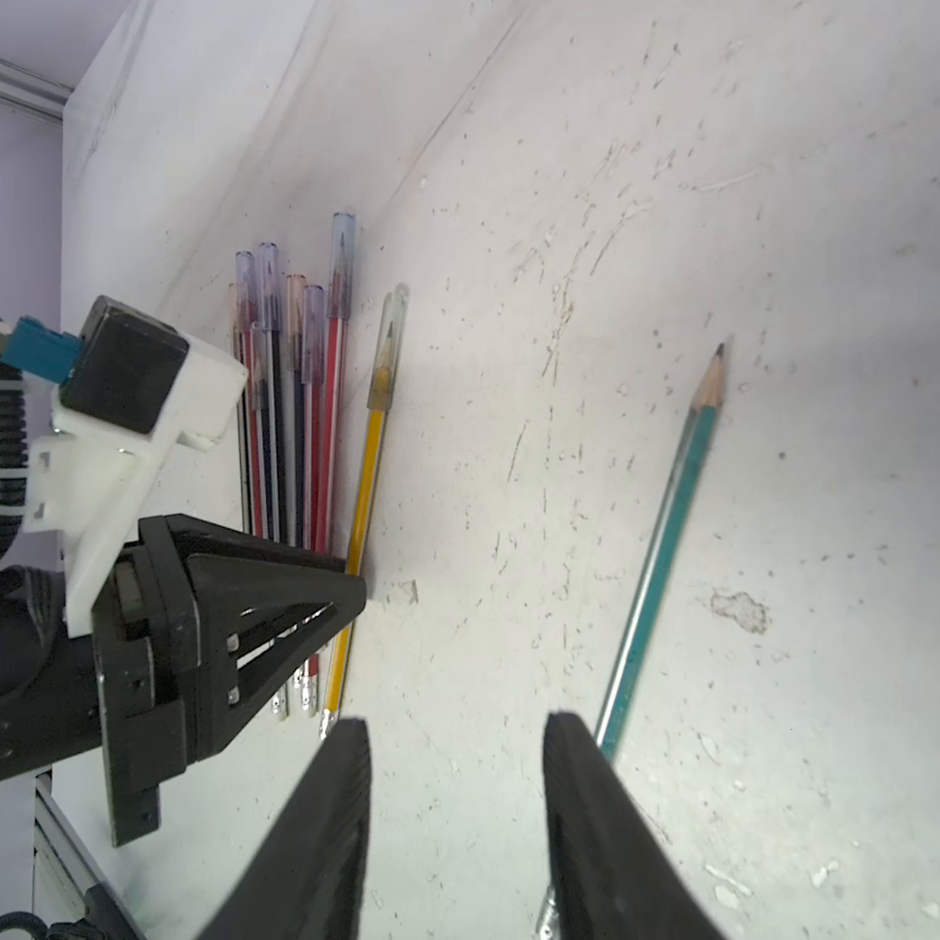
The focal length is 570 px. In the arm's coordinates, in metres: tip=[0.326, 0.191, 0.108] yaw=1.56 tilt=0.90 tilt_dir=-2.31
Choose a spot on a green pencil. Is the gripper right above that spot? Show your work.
Green pencil: at (658, 543)
Spot straight below the gripper: (676, 636)
Gap right in the picture ≈ -0.003 m
Gap up in the picture ≈ 0.025 m
Picture right, in the arm's axes = (cos(yaw), sin(yaw)) = (cos(1.56), sin(1.56)) = (0.011, 1.000)
Picture up, in the arm's axes = (-sin(yaw), cos(yaw)) = (-1.000, 0.011)
Move = gap right × picture right + gap up × picture up = -0.003 × (0.011, 1.000) + 0.025 × (-1.000, 0.011) = (-0.025, -0.003) m
Target = tip + move = (0.326, 0.191) + (-0.025, -0.003) = (0.301, 0.188) m
Distance to move = √((-0.025)² + (-0.003)²) = 0.025 m
Lined up (within 0.02 m)? 0.025 ≥ 0.02, so no
